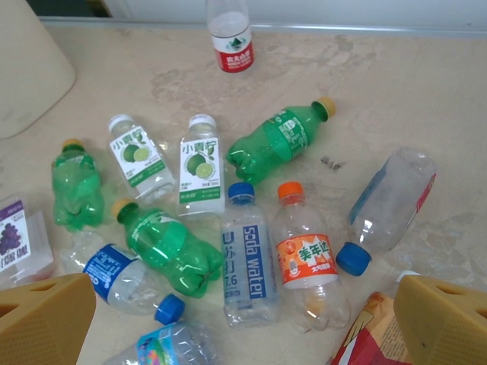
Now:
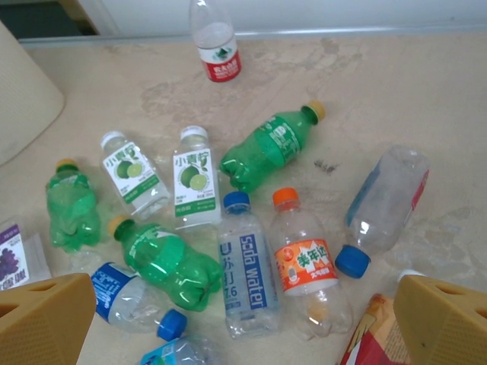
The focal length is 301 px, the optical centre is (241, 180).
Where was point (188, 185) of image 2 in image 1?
[194, 173]
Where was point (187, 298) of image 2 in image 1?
[187, 284]
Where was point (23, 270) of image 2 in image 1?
[25, 246]
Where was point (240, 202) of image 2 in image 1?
[245, 193]
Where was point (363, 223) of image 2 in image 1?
[366, 221]
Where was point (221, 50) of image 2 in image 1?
[235, 40]
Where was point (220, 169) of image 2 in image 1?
[226, 160]
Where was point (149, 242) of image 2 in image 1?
[151, 227]
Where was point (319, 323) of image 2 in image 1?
[316, 317]
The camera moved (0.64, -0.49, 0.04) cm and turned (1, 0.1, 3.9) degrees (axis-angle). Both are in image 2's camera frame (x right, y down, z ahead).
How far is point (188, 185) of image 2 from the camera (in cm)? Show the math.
Same point in image 1: (194, 173)
Lens distortion: small
With the camera's turn undone = (194, 173) rotated by (-1, -0.1, -3.9) degrees = (193, 181)
Parallax in x = 193 - 188 = 5 px, too small to triangulate
Depth by eye: about 38.6 cm
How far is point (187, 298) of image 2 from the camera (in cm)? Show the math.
Same point in image 1: (187, 284)
Lens distortion: small
With the camera's turn undone = (187, 284) rotated by (-1, -0.1, -3.9) degrees = (194, 293)
Parallax in x = 194 - 187 = 7 px, too small to triangulate
Depth by eye: about 30.9 cm
